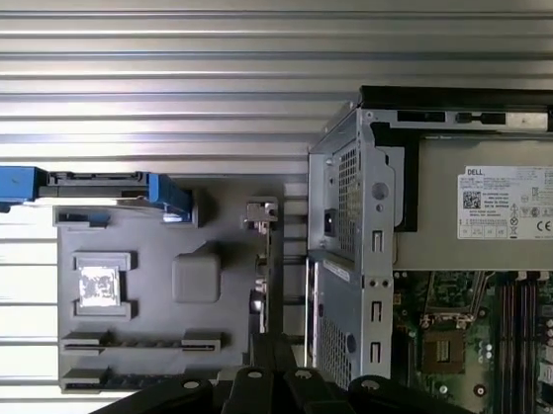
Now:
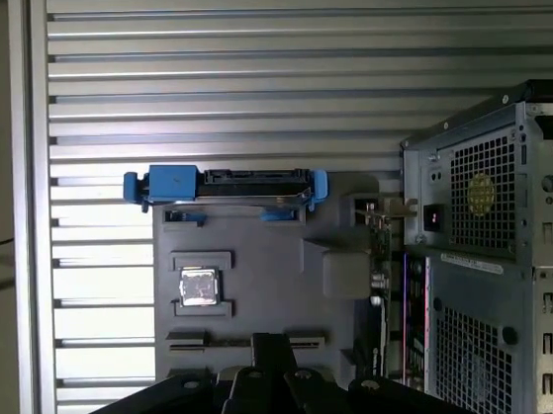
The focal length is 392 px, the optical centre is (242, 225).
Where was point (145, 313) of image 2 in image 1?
[49, 312]
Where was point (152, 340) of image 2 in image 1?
[55, 339]
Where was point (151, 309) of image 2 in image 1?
[55, 309]
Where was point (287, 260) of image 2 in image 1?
hidden
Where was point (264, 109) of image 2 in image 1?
[171, 110]
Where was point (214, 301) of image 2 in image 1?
[113, 302]
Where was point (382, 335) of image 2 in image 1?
hidden
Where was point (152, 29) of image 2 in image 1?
[61, 29]
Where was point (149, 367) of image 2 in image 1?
[53, 366]
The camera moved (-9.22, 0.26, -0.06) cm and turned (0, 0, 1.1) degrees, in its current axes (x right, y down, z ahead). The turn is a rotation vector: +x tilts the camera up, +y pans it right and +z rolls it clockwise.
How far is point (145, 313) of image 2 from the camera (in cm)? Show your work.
Match in image 1: (49, 312)
Lens distortion: small
Corrected for the turn = (49, 312) rotated by (0, 0, -1.1) degrees = (51, 316)
Disparity in x = 51 - 145 = -94 px
Pixels from centre = 51 - 242 = -191 px
Depth = (focal length × move right - pixels from centre × move ahead) / disparity = (392 × (-9.22) - (-191) × (-0.06)) / (-94) = (-3614.24 - 11.46) / (-94) = -3625.7 / (-94) = 38.6 cm
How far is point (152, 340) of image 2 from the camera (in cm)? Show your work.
Match in image 1: (55, 339)
Lens distortion: small
Corrected for the turn = (55, 339) rotated by (0, 0, -1.1) degrees = (57, 343)
Disparity in x = 57 - 152 = -95 px
Pixels from centre = 57 - 242 = -185 px
Depth = (focal length × move right - pixels from centre × move ahead) / disparity = (392 × (-9.22) - (-185) × (-0.06)) / (-95) = (-3614.24 - 11.1) / (-95) = -3625.34 / (-95) = 38.2 cm
